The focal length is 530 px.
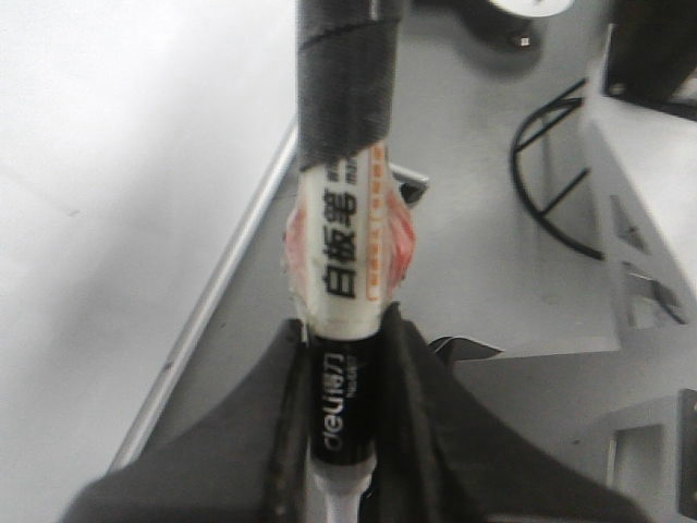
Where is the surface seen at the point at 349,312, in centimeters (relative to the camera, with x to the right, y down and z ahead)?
(0.0, 1.5, 11.0)

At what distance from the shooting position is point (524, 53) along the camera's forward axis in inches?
64.11

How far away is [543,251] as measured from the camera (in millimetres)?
1321

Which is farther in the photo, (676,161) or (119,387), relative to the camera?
(676,161)

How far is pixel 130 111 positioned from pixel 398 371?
0.305 metres

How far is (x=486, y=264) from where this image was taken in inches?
50.85

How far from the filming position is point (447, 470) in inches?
2.56

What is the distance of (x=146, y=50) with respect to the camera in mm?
348

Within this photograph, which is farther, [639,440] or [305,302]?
[639,440]

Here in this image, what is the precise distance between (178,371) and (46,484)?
0.333 feet

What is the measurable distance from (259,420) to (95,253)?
0.962 feet

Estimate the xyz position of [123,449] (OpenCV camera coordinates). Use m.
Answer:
(-0.152, 0.142, 0.362)

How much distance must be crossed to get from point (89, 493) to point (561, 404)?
2.126 feet

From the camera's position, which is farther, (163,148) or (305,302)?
(163,148)

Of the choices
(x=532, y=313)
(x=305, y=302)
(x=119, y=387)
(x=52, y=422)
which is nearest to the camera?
(x=305, y=302)

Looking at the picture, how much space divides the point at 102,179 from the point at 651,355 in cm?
51.1

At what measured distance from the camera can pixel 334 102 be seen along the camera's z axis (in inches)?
3.90

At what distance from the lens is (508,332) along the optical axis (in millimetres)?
1212

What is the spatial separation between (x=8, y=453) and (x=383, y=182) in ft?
1.012

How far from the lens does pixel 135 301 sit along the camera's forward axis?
0.358 metres

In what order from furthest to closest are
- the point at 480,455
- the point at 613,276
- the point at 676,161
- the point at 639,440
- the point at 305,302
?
1. the point at 613,276
2. the point at 639,440
3. the point at 676,161
4. the point at 305,302
5. the point at 480,455

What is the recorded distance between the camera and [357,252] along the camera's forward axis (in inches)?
4.21

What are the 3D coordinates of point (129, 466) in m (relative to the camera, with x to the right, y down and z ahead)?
(-0.026, 0.028, 0.065)
